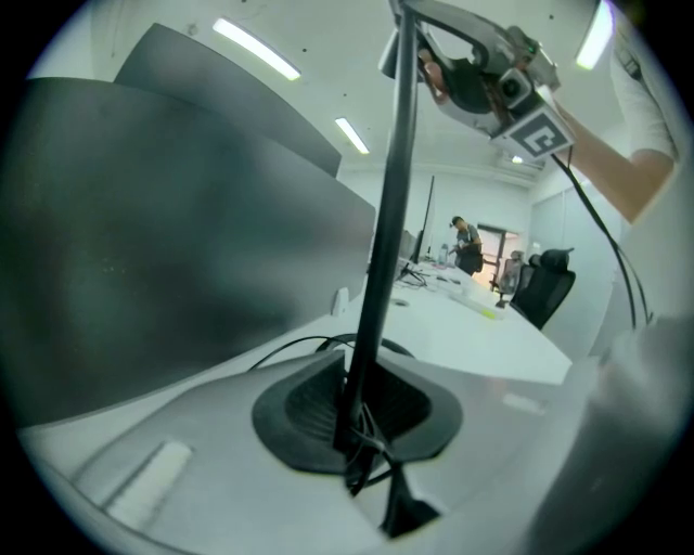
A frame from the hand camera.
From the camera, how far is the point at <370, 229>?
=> ~42.5 centimetres
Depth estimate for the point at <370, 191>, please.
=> ~418.6 centimetres
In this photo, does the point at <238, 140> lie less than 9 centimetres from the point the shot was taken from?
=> nope
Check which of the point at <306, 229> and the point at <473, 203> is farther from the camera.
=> the point at <473, 203>
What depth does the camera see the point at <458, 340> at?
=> ~30.1 centimetres
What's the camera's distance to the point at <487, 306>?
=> ~45.3 centimetres
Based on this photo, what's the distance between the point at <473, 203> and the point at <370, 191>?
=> ~267.0 centimetres
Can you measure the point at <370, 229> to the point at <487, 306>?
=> ~47.6 centimetres
